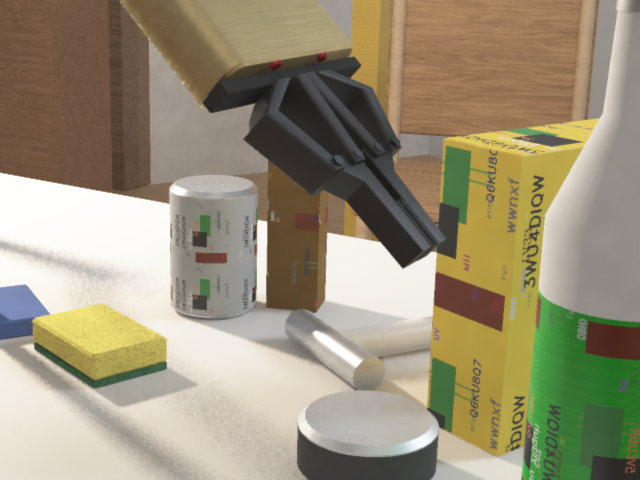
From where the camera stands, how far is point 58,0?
3.090 metres

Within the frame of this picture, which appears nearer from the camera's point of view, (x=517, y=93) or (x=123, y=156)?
(x=517, y=93)

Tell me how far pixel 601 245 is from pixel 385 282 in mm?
538

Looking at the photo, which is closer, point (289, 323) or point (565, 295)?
point (565, 295)

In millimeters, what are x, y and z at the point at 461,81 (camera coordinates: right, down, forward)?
(295, -331, 2232)

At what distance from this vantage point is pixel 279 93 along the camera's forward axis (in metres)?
0.415

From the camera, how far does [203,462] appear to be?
65.5 centimetres

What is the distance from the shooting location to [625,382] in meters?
0.487

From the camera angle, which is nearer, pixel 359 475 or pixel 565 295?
pixel 565 295

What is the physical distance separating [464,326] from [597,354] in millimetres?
193

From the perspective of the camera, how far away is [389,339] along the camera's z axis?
0.815 metres

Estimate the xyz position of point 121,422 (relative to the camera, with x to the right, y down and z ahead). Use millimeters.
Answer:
(-131, 120, 704)

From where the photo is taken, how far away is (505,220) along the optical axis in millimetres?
637

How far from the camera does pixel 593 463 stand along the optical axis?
0.501 metres

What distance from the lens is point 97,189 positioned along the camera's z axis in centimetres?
337.2

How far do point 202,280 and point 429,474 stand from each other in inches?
12.51

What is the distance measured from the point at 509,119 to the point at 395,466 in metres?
1.706
